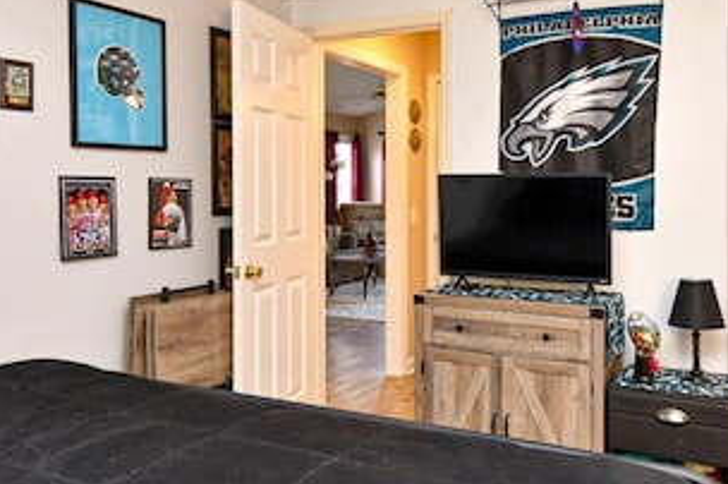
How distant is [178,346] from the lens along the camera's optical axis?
9.81 feet

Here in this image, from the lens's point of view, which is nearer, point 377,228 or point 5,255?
point 5,255

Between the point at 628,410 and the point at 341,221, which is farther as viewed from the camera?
the point at 341,221

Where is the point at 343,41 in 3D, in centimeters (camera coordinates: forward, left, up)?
(393, 11, 118)

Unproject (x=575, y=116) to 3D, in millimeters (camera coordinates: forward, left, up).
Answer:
(3063, -999, 593)

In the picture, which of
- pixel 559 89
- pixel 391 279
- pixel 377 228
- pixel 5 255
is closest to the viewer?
pixel 5 255

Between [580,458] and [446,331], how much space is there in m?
1.64

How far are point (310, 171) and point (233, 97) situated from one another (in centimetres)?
84

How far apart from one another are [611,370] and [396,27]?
204 centimetres

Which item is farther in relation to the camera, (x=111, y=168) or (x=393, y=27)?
(x=393, y=27)

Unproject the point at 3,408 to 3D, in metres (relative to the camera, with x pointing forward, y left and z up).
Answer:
(1.66, 0.83, -0.38)

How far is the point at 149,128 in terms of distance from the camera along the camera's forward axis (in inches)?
119

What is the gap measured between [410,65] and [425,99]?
0.96ft

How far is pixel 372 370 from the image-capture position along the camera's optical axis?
16.5 ft

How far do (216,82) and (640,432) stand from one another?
2475mm

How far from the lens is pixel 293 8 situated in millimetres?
3878

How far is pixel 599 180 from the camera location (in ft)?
9.06

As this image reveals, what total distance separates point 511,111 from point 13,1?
83.4 inches

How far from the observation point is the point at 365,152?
1149cm

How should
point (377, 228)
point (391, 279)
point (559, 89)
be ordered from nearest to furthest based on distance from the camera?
point (559, 89) < point (391, 279) < point (377, 228)

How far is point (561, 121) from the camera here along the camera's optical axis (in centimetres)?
310

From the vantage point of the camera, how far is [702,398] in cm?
247

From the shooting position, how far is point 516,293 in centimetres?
299
